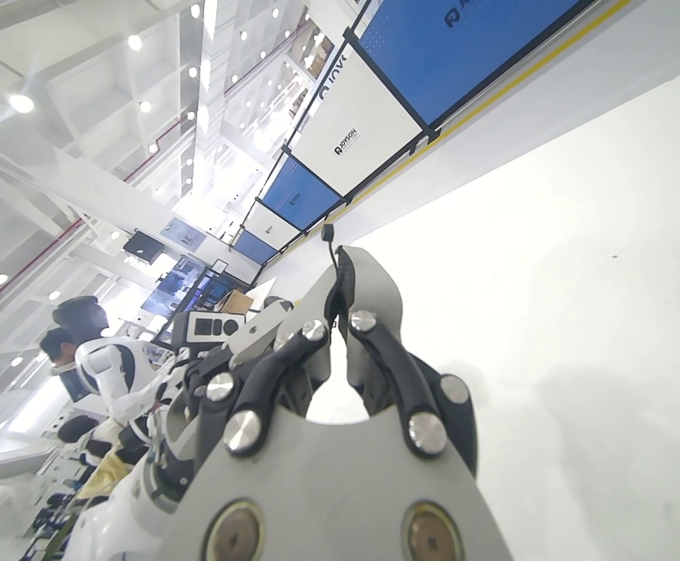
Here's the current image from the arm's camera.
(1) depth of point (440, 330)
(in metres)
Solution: ~0.323 metres.
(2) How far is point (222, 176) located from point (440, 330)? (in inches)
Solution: ~241.6 inches.
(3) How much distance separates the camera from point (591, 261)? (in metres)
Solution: ~0.231 metres.
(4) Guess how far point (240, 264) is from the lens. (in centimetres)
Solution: ~441.1 centimetres.
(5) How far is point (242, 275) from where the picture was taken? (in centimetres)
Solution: ~440.6 centimetres.
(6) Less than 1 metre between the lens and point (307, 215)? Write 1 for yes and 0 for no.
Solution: 0
